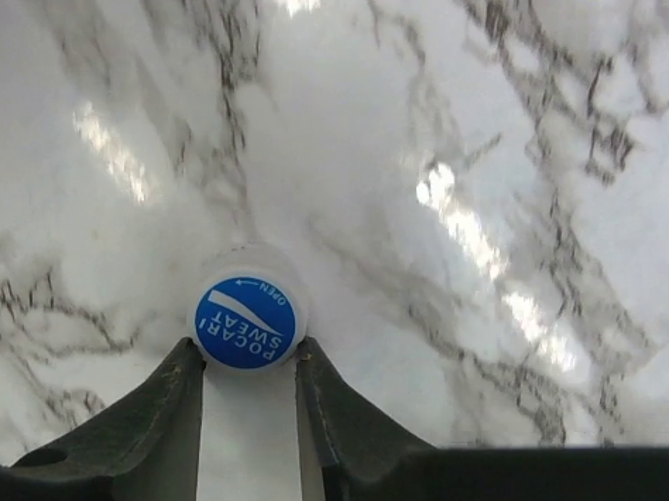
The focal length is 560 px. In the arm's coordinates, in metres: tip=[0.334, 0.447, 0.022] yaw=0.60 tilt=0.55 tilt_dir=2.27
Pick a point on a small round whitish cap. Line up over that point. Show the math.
Small round whitish cap: at (249, 309)
Where the gripper would land: (250, 350)
Gap right in the image ≈ 0.000 m
Gap up in the image ≈ 0.017 m
Image right, in the arm's axes = (cos(yaw), sin(yaw)) = (cos(0.60), sin(0.60)) = (0.825, 0.565)
Image up, in the arm's axes = (-sin(yaw), cos(yaw)) = (-0.565, 0.825)
Move = gap right × image right + gap up × image up = 0.000 × (0.825, 0.565) + 0.017 × (-0.565, 0.825) = (-0.010, 0.014) m
New position = tip + move = (0.334, 0.447) + (-0.010, 0.014) = (0.324, 0.461) m
Length of the move = √((-0.010)² + 0.014²) = 0.017 m
Already lined up (within 0.02 m)? 0.017 < 0.02, so yes
